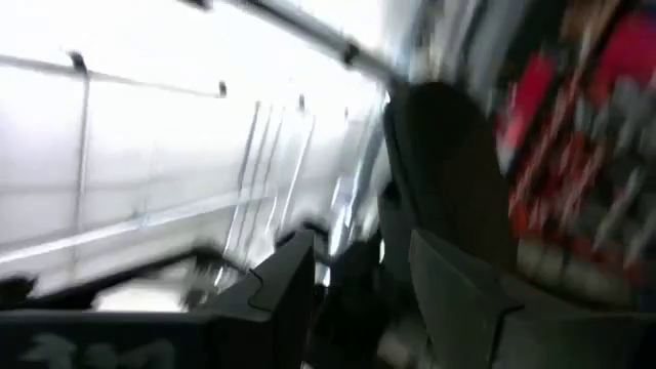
Can you tell me which is farther away, pixel (191, 28) or pixel (193, 204)? Answer in a sentence.
Answer:
For pixel (191, 28) versus pixel (193, 204), the deeper object is pixel (193, 204).
What is the true 3D distance from pixel (227, 56) to pixel (527, 173)? Roughly is fine. Answer in a sentence.
Answer:
Pixel (527, 173) lies at a distance from pixel (227, 56) of about 2.1 metres.
What's the camera depth reading for pixel (397, 338)? Roughly is fine. Answer in a sentence.
Answer:
From the viewpoint of this photo, pixel (397, 338) is 0.3 metres away.
What's the camera's distance to pixel (220, 172)? Roughly is fine. Answer in a sentence.
Answer:
Pixel (220, 172) has a depth from the camera of 2.7 metres.
What is the depth value of pixel (527, 173)? Roughly is fine. Answer in a sentence.
Answer:
Pixel (527, 173) sits 1.9 metres from the camera.
